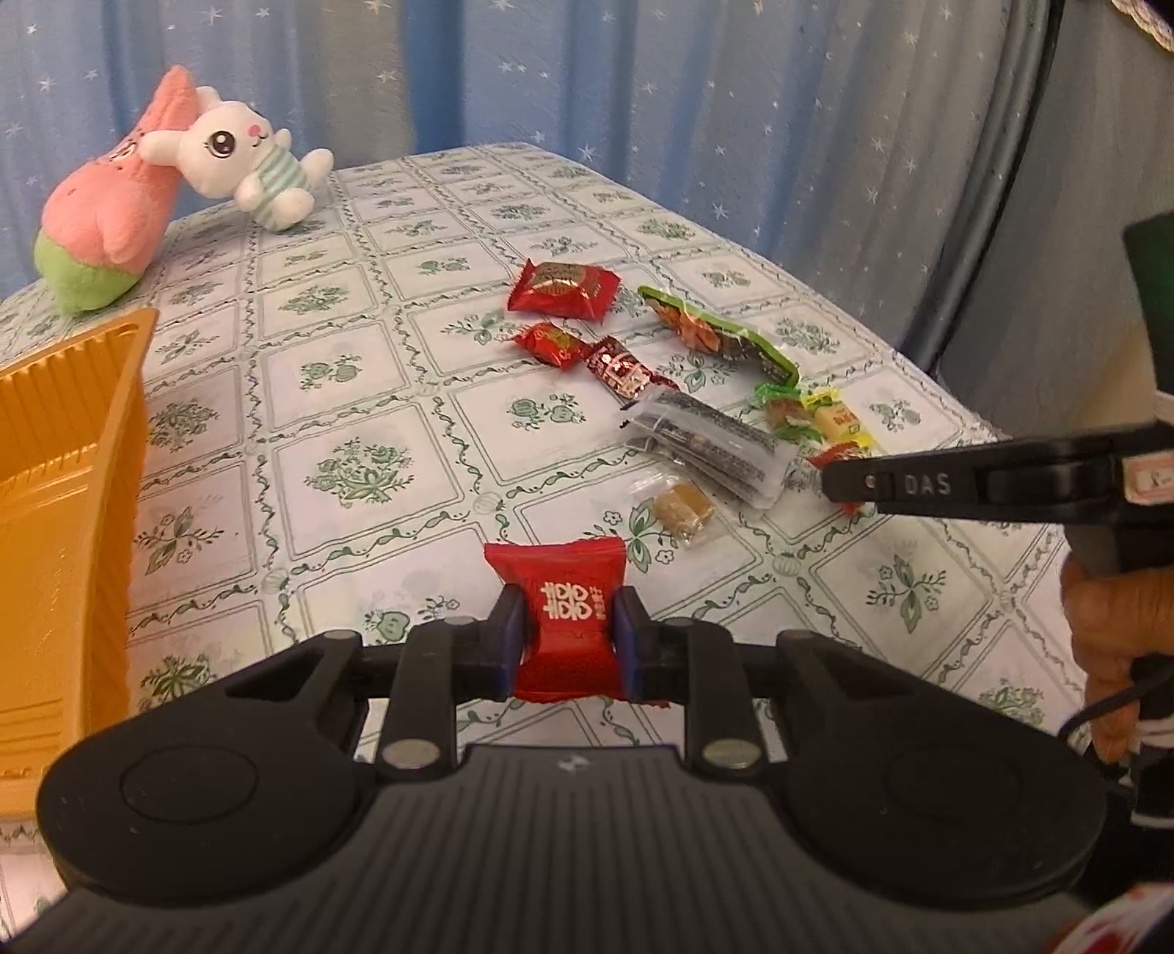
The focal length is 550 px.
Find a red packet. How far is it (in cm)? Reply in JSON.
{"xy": [569, 581], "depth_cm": 14.7}
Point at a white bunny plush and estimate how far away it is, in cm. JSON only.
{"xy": [230, 153], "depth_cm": 36.0}
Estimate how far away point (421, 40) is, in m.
0.576
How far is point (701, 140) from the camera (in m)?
0.775
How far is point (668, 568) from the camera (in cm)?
22.4
